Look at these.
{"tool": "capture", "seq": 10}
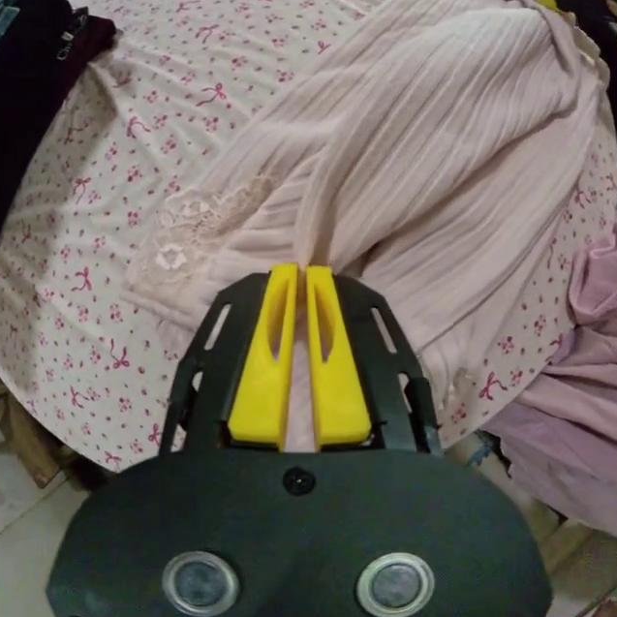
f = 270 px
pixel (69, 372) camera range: 237 mm.
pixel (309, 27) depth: 187 mm.
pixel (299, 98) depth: 182 mm.
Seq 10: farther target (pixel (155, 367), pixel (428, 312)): Pixel (155, 367).
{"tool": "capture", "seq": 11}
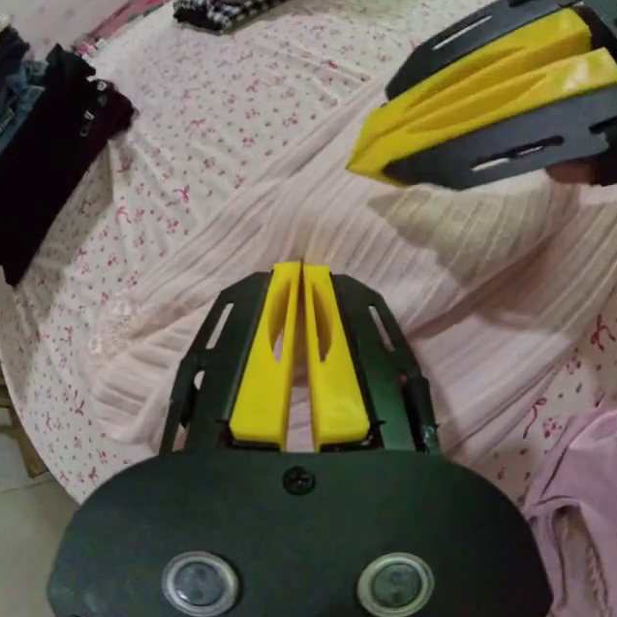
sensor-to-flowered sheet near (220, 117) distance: 258 mm.
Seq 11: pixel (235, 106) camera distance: 255 mm.
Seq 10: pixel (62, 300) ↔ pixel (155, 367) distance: 141 mm.
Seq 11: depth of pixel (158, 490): 46 mm.
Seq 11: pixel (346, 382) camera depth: 77 mm.
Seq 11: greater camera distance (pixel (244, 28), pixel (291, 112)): Pixel (244, 28).
